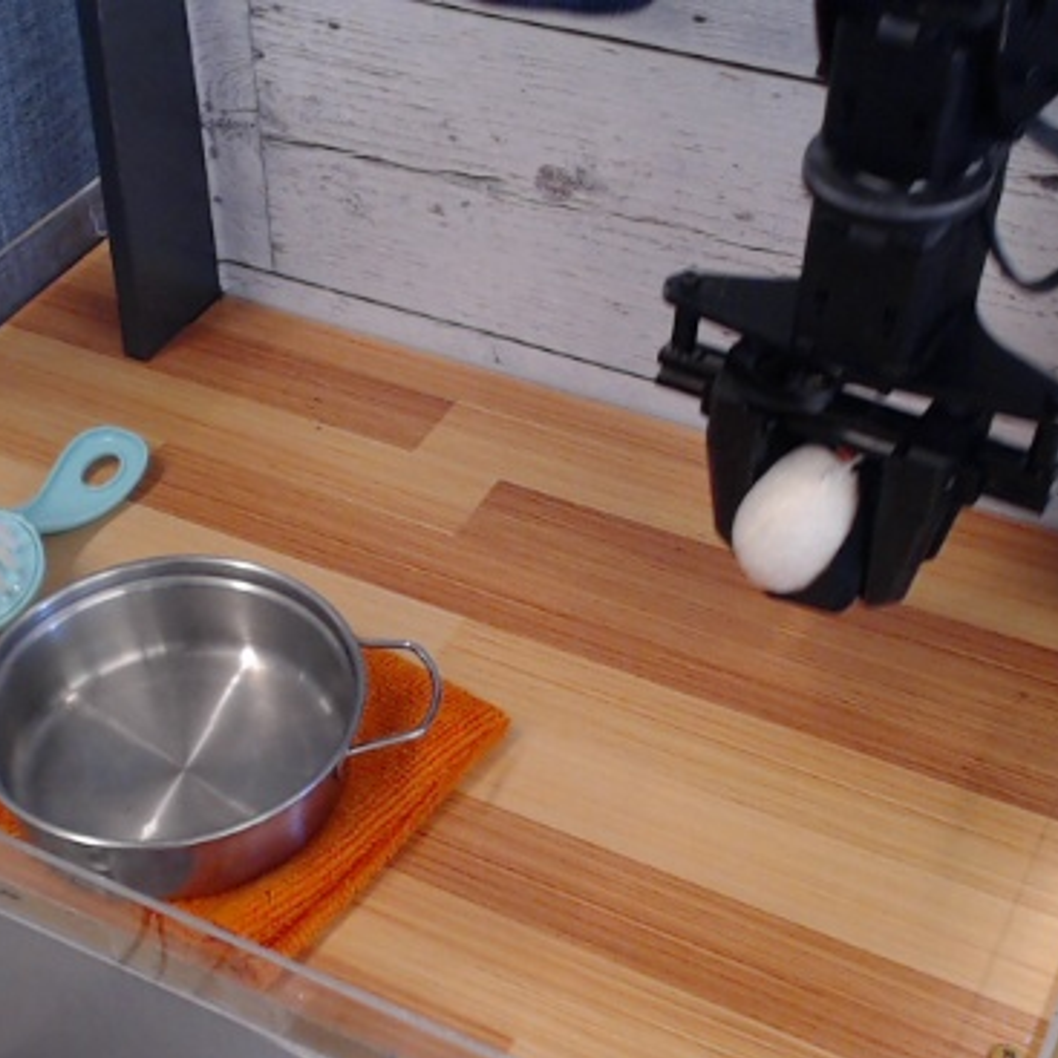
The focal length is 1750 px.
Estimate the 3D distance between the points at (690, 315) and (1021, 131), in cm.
9.2
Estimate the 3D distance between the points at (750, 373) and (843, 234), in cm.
4.9
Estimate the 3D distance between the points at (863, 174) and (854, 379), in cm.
4.8
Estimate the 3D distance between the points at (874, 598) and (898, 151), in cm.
11.7
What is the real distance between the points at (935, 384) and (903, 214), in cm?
4.6
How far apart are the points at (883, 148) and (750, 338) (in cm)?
7.1
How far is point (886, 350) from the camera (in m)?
0.396
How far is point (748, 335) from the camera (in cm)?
43.2
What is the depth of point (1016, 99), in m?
0.356
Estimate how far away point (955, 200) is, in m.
0.367
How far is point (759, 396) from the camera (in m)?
0.425
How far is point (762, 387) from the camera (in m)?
0.428
